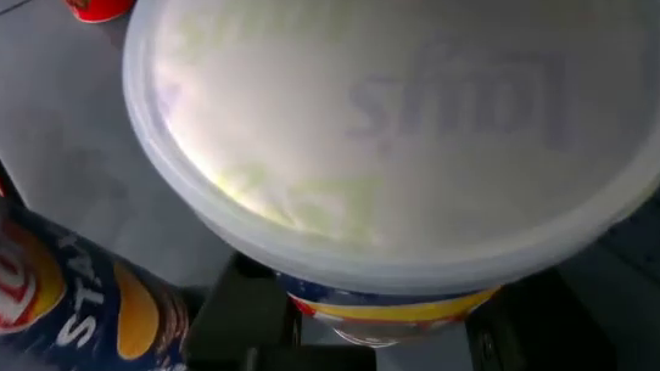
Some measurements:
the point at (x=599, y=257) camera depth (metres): 0.26
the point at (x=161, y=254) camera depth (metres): 0.29
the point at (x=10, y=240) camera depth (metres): 0.13
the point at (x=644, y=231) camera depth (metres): 0.23
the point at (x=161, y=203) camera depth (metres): 0.31
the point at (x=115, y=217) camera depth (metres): 0.31
